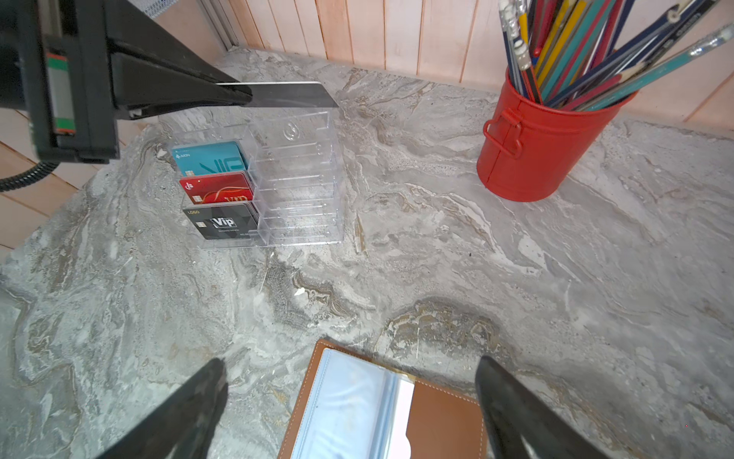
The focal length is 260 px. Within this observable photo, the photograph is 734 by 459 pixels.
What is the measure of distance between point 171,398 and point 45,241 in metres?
0.564

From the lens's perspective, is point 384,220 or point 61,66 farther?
point 384,220

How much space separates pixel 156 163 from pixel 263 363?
395 mm

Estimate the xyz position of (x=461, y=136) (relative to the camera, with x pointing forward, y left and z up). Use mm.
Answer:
(357, -156, 116)

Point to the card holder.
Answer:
(440, 417)

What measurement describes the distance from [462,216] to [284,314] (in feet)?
0.754

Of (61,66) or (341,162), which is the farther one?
(341,162)

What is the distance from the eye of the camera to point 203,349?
286 mm

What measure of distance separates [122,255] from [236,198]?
8.27 inches

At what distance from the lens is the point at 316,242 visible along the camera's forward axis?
0.322 m

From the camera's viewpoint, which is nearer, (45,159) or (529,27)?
(45,159)

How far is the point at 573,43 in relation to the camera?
187 mm

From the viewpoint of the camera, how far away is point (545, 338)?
232 mm

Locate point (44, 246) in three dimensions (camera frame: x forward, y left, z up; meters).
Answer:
(0.412, 0.490, -0.032)

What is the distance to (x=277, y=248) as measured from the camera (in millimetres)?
329

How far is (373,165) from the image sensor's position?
36.3 cm

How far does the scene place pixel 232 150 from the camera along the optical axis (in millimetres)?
292

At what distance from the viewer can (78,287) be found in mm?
360
